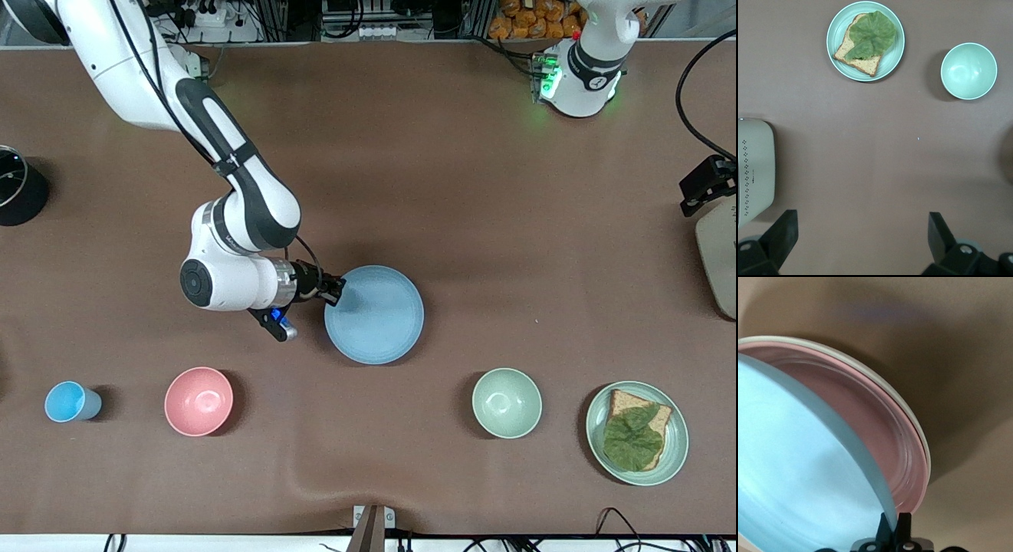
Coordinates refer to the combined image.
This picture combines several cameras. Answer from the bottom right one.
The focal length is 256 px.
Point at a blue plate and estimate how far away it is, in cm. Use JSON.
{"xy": [774, 484], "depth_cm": 19.2}
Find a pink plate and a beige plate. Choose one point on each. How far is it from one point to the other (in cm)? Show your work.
Pink plate: at (880, 437), depth ≈ 20.1 cm
Beige plate: at (837, 354), depth ≈ 16.2 cm
Gap in the image plane ≈ 5.9 cm
Depth gap = 20.1 − 16.2 = 3.9 cm
Total distance = √(gap in the image plane² + depth gap²) = √(5.9² + 3.9²) = 7.1 cm
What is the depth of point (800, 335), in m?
0.188
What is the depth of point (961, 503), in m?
0.270
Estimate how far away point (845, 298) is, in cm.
16.4
